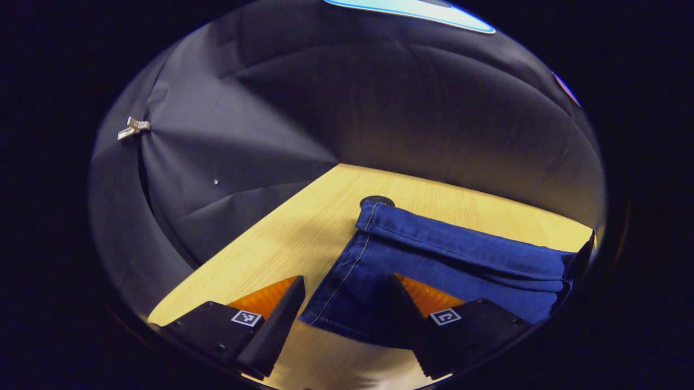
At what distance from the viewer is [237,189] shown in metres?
0.382

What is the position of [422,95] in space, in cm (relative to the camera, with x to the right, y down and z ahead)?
(10.8, -16.6, 18.8)

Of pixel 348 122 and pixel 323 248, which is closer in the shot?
pixel 323 248

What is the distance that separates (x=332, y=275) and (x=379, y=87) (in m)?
0.286

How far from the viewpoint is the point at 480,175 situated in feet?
0.814

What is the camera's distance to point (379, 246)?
0.626 feet

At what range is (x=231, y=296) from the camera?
0.132 meters

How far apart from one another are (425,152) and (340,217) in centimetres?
19.2

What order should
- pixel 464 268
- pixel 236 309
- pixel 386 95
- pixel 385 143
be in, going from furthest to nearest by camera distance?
1. pixel 385 143
2. pixel 386 95
3. pixel 464 268
4. pixel 236 309

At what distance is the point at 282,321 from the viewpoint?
0.076 m

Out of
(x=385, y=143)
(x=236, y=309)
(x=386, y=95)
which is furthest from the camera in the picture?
(x=385, y=143)

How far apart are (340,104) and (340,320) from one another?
330 mm

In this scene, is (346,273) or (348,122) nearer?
(346,273)

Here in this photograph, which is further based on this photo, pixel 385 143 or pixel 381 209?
pixel 385 143

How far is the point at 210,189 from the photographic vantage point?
35.4cm

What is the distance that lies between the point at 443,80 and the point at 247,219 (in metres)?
0.537

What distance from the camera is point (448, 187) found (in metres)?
0.306

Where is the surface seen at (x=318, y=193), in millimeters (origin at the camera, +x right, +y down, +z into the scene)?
(-50, -10, 305)

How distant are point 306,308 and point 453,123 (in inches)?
12.77

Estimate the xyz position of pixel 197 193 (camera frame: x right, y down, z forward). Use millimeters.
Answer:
(-397, -15, 337)

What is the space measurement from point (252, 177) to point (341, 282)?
0.347 m

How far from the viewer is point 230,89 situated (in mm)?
242

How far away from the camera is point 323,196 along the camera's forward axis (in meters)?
0.297
